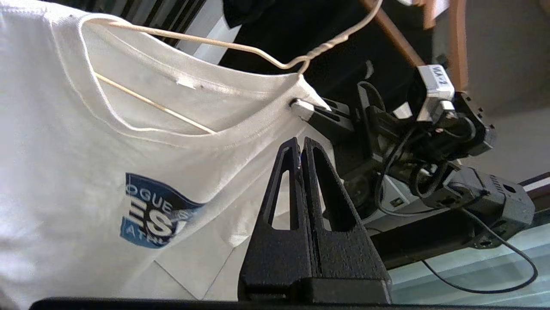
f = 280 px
What distance is point x=261, y=20 from the camera at?
Answer:
636 mm
If I'm looking through this camera, how far away is point x=268, y=30?
Answer:
640 mm
distance point x=246, y=35 and point x=268, y=30
Answer:
65 mm
Can you tell how far point x=158, y=21 is from the camera?
Answer:
981 mm
How far into the scene is point x=246, y=35, counting from the camera?
Answer:
675 mm
How far into the scene is point x=131, y=13, counting from the camera?
Answer:
882 mm
